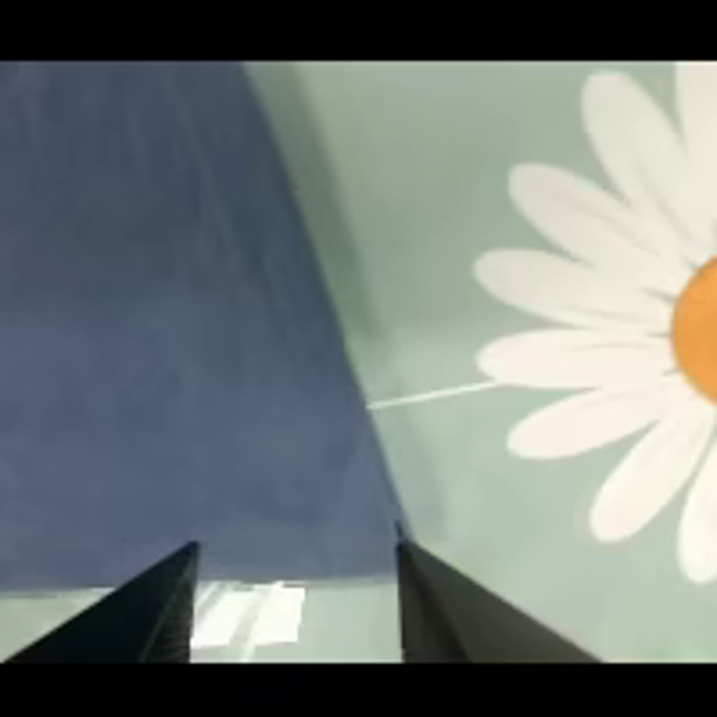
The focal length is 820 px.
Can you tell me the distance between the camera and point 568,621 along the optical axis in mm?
239

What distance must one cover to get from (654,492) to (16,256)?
0.195 meters

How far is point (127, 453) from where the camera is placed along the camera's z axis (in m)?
0.264

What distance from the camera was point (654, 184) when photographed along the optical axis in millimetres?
193

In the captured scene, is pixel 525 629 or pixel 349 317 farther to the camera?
pixel 349 317

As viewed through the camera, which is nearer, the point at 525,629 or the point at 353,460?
the point at 525,629

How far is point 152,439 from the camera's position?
0.259m

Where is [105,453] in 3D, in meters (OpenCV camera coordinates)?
(-0.084, 0.032, 0.267)

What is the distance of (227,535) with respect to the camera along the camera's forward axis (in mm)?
265

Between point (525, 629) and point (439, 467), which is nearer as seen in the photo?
point (525, 629)

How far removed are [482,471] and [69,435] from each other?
0.448 feet

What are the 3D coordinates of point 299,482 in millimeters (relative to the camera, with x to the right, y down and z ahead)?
(-18, 38, 249)

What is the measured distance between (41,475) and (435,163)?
6.83 inches

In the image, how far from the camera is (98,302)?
0.245 meters

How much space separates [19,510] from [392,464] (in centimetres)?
14.4

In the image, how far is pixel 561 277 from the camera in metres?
0.206

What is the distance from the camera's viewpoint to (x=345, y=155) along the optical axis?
0.209m

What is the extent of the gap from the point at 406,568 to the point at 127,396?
116 millimetres

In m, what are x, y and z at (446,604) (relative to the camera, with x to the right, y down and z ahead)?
(0.017, 0.047, 0.158)

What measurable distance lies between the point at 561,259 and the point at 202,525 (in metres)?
0.142

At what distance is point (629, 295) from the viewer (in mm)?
203
